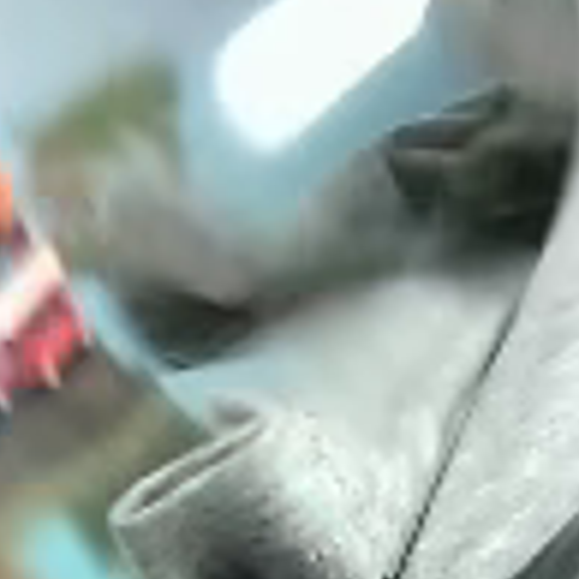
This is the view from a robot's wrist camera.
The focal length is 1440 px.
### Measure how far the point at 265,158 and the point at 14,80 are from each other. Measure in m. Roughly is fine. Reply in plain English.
The point at 265,158 and the point at 14,80 sit about 0.14m from each other.

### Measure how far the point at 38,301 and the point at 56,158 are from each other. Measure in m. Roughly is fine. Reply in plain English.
The point at 38,301 and the point at 56,158 sit about 0.08m from each other.

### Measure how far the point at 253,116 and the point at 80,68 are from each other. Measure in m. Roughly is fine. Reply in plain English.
The point at 253,116 and the point at 80,68 sit about 0.10m from each other.

